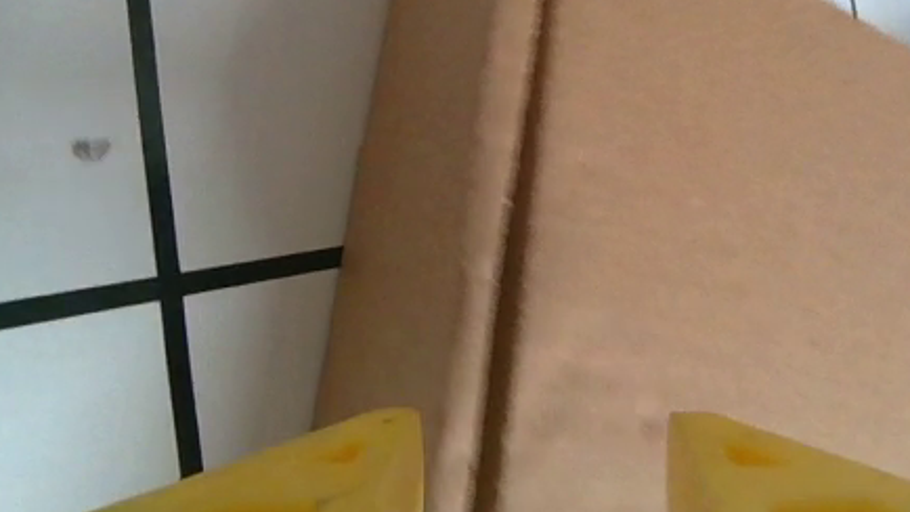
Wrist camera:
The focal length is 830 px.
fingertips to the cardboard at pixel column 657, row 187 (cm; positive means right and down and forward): +2, +0, +6
